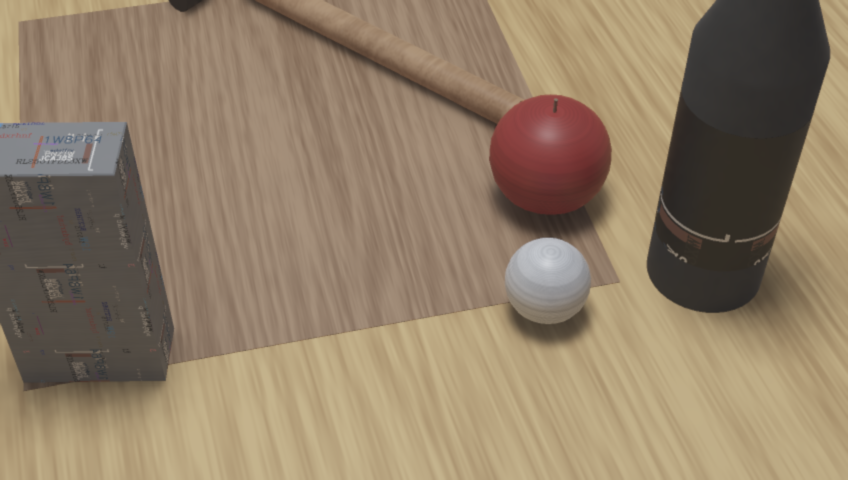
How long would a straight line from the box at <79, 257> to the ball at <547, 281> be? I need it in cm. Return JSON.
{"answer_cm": 27.4}
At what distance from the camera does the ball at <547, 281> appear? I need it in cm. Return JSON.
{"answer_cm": 73.2}
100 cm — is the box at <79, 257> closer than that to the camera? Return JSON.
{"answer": true}
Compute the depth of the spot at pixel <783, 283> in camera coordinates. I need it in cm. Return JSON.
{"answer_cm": 79.6}
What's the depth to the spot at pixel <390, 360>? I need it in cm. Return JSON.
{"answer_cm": 75.0}
